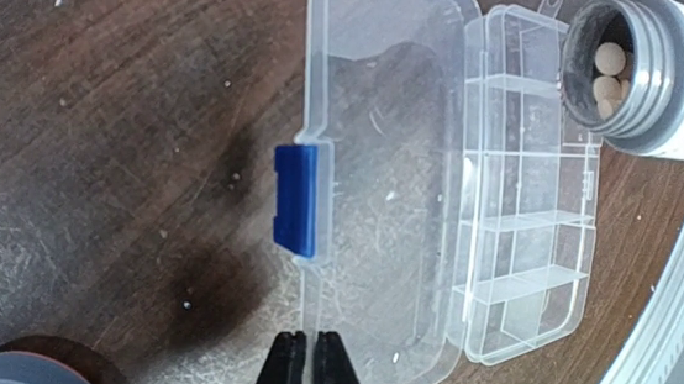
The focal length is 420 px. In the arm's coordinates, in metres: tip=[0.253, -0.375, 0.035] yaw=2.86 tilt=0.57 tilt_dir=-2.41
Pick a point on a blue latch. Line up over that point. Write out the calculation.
Blue latch: at (296, 161)
Spot straight below the gripper: (279, 315)
Gap right in the picture ≈ -0.004 m
Gap up in the picture ≈ 0.048 m
Picture right, in the arm's axes = (cos(yaw), sin(yaw)) = (cos(2.86), sin(2.86)) = (-0.961, 0.278)
Picture up, in the arm's axes = (-sin(yaw), cos(yaw)) = (-0.278, -0.961)
Move = gap right × picture right + gap up × picture up = -0.004 × (-0.961, 0.278) + 0.048 × (-0.278, -0.961) = (-0.010, -0.047) m
Goal = tip + move = (0.253, -0.375) + (-0.010, -0.047) = (0.243, -0.422) m
Distance to move = √((-0.010)² + (-0.047)²) = 0.048 m
Lined up before moving (within 0.02 m)? 0.048 ≥ 0.02, so no
